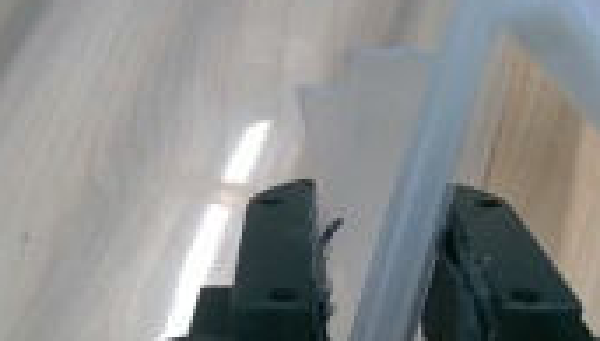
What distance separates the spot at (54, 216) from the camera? 214 millimeters
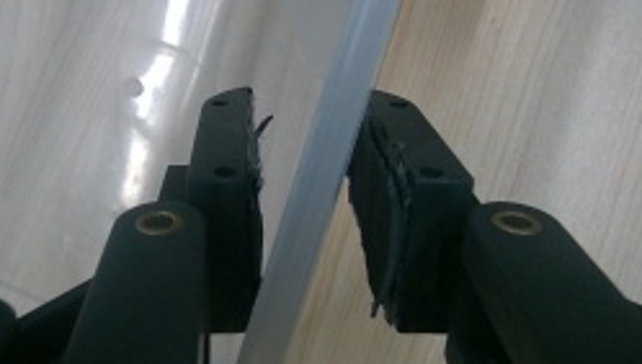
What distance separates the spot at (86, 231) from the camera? 170 millimeters
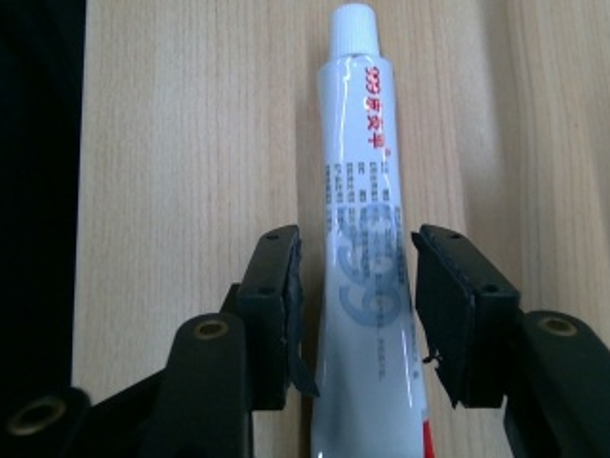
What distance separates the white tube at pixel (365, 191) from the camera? 105 millimeters
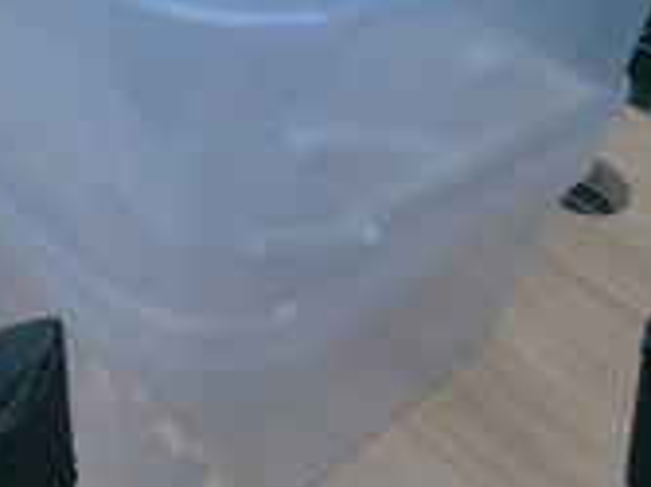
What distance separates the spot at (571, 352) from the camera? 337 millimeters
